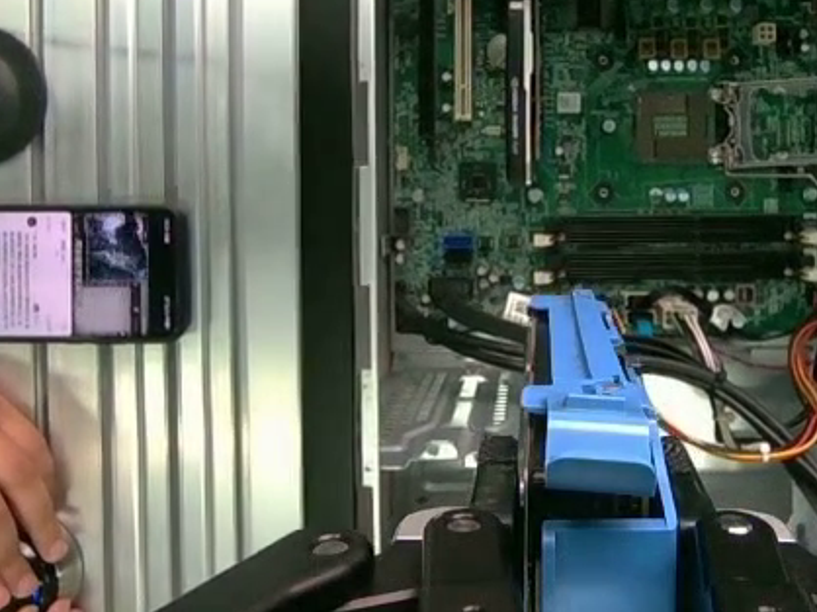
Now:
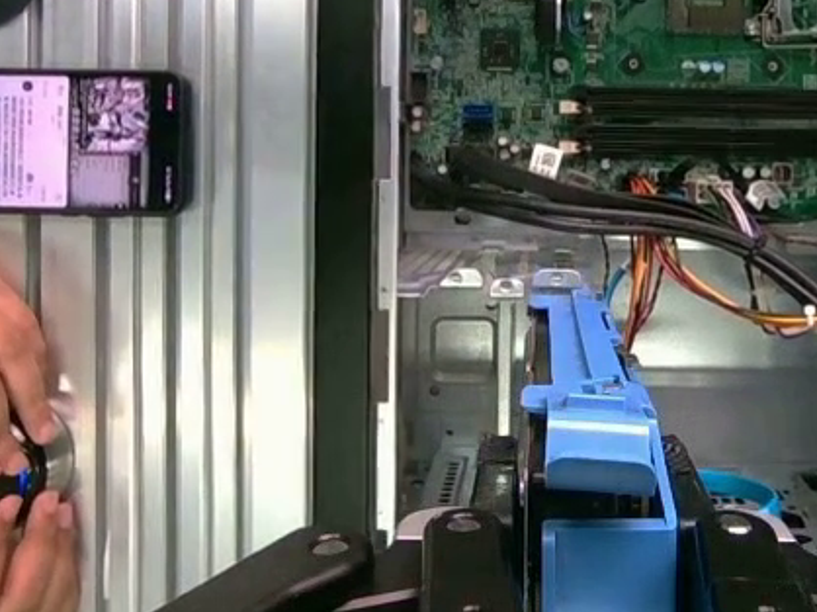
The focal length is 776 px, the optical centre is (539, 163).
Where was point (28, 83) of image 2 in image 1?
[32, 218]
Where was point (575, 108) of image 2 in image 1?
[548, 240]
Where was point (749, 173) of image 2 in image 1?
[713, 296]
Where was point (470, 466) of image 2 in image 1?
hidden
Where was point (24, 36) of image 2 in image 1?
[27, 172]
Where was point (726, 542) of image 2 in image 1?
on the gripper
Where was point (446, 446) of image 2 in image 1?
hidden
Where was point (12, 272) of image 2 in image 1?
[21, 397]
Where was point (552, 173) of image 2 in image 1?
[525, 319]
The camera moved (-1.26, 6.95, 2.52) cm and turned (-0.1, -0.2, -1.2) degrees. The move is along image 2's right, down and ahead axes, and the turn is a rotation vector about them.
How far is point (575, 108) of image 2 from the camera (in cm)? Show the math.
Same point in image 1: (548, 240)
Lens distortion: small
Corrected for the turn = (548, 240) rotated by (0.1, 0.2, 1.2) degrees = (549, 239)
Disparity in y = 239 - 108 = 131 px
Pixels from centre = 239 - 163 = 76 px
Depth = (focal length × move down - pixels from centre × move ahead) / disparity = (776 × 6.95 - 76 × 2.52) / 131 = (5393.2 - 191.52) / 131 = 5201.68 / 131 = 39.7 cm
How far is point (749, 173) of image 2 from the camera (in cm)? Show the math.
Same point in image 1: (713, 296)
Lens distortion: small
Corrected for the turn = (713, 296) rotated by (0.1, 0.2, 1.2) degrees = (713, 298)
Disparity in y = 298 - 173 = 125 px
Pixels from centre = 298 - 163 = 135 px
Depth = (focal length × move down - pixels from centre × move ahead) / disparity = (776 × 6.95 - 135 × 2.52) / 125 = (5393.2 - 340.2) / 125 = 5053 / 125 = 40.4 cm
